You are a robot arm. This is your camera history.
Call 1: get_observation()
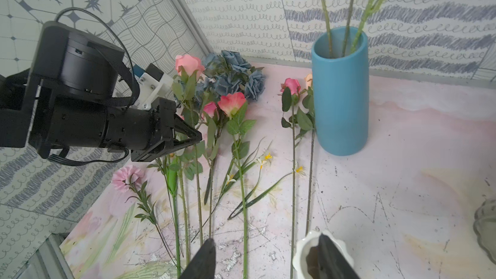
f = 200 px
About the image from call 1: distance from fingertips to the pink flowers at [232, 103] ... 44.5 centimetres
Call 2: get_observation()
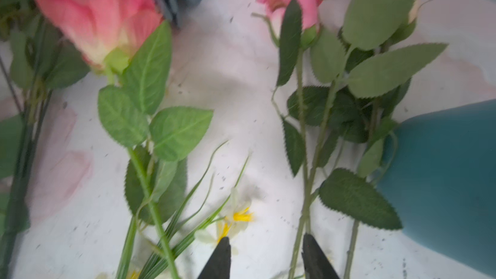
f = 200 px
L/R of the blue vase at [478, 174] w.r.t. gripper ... right
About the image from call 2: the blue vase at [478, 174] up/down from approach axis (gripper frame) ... 3.1 centimetres up
